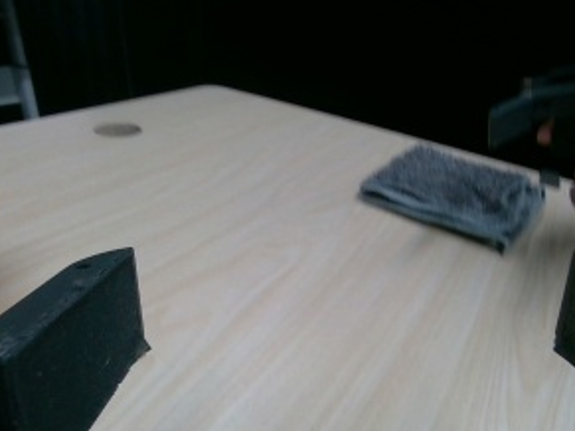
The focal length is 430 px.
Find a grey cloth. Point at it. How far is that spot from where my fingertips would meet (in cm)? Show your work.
Where the fingertips would meet: pixel (349, 258), depth ≈ 11.2 cm
Grey cloth: pixel (477, 198), depth ≈ 38.1 cm
Ahead = object depth - fingertip depth = 38.1 - 11.2 = 26.9 cm
Right of the fingertips ≈ 14.0 cm
Down from the fingertips ≈ -3.7 cm
Distance = √(ahead² + right² + down²) = √(26.9² + 14.0² + (-3.7)²) = 30.5 cm
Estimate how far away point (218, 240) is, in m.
0.308
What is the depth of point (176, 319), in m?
0.237
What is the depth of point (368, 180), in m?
0.396
